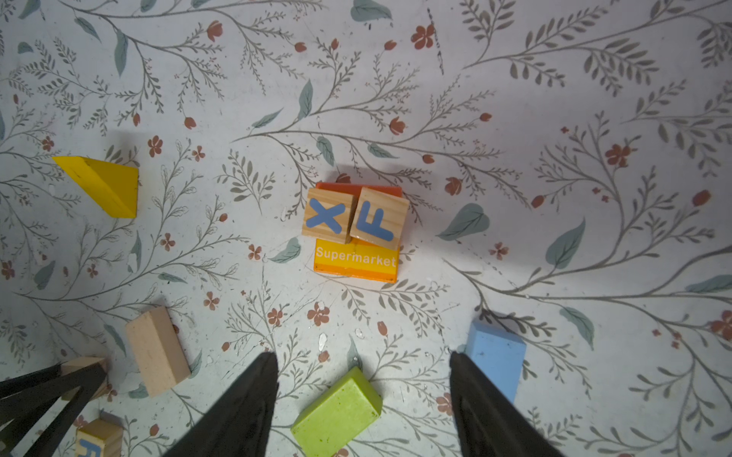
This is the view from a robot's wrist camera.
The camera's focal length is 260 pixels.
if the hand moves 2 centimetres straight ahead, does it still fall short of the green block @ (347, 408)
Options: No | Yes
Yes
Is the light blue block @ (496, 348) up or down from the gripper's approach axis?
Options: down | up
down
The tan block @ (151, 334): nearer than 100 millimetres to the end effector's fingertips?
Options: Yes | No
No
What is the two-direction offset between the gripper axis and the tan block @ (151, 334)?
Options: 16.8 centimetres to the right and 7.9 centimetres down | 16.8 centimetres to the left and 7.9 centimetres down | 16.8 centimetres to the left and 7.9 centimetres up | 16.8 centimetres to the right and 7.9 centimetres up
16.8 centimetres to the left and 7.9 centimetres down
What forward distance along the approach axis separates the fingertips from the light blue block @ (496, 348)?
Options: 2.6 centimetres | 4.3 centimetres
4.3 centimetres
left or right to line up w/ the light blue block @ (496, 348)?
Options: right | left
right
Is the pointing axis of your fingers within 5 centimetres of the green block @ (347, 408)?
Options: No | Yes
No
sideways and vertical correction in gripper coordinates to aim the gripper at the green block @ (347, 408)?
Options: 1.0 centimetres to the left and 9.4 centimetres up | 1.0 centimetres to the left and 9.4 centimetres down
1.0 centimetres to the left and 9.4 centimetres down
